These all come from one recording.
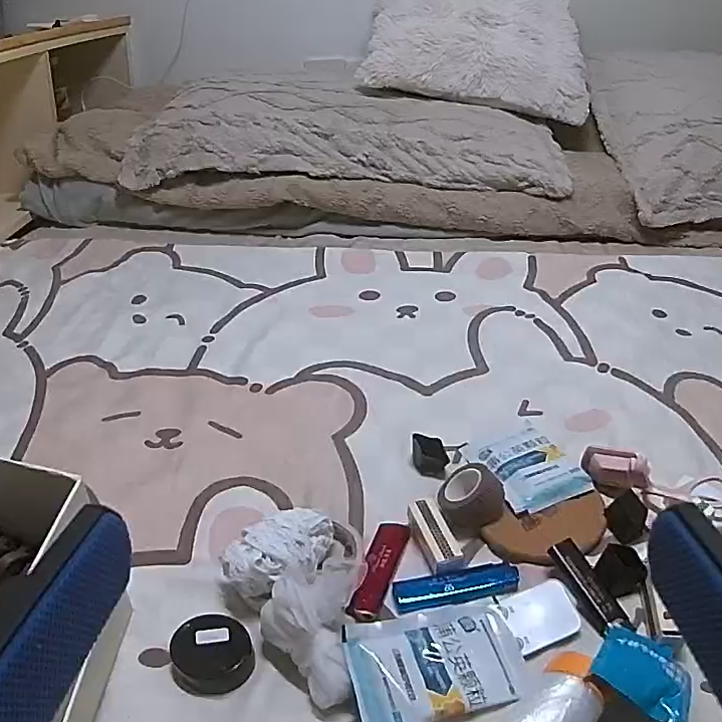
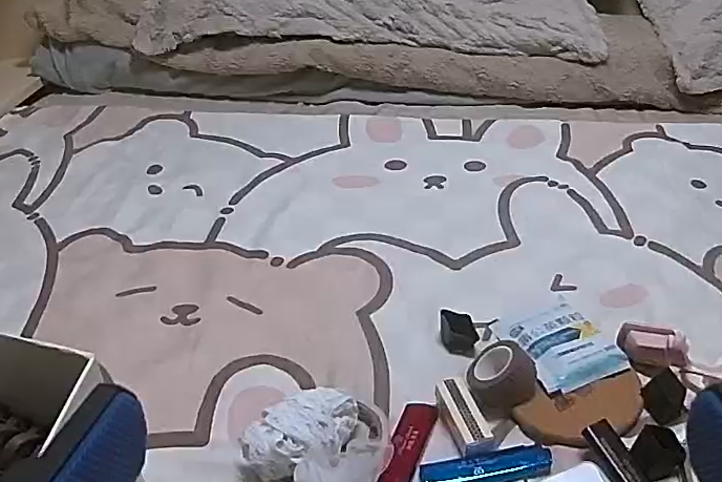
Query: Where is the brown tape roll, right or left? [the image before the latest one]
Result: Right.
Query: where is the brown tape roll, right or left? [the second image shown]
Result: Right.
